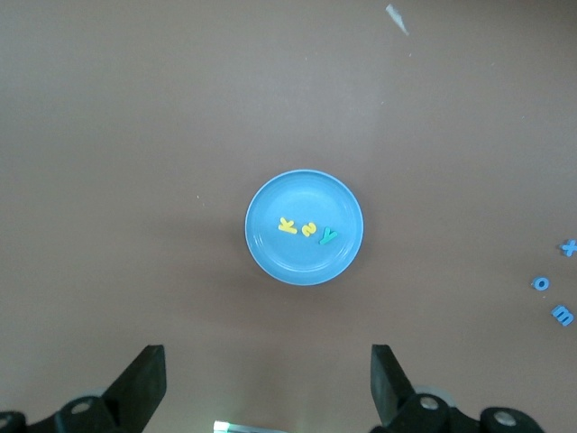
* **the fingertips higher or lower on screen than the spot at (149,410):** Higher.
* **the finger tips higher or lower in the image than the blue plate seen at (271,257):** Lower.
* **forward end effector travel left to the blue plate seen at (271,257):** 445 millimeters.
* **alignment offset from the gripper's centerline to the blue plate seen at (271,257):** Left: 24 millimeters, down: 42 millimeters.
